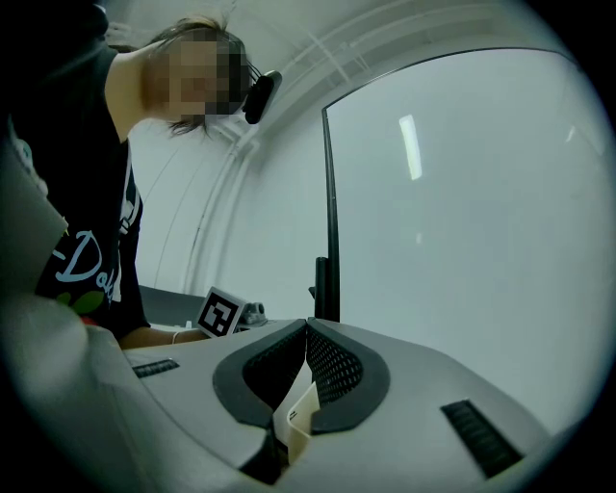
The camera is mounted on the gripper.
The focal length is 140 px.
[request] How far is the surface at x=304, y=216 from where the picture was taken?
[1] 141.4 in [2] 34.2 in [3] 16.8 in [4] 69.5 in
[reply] [2]
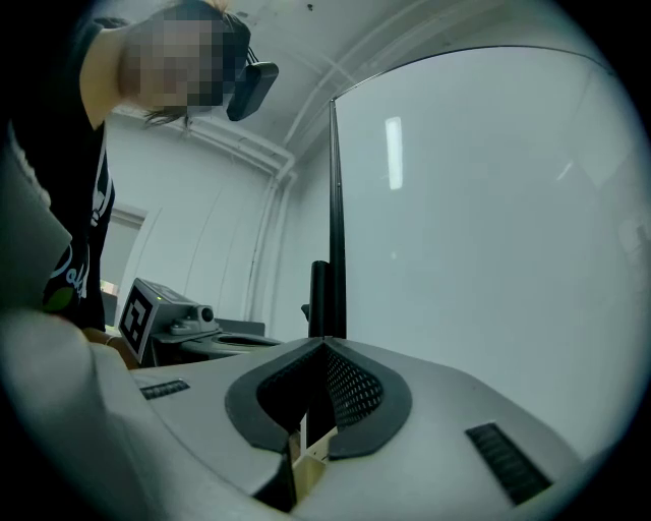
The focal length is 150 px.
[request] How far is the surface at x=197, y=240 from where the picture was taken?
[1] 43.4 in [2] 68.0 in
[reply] [1]
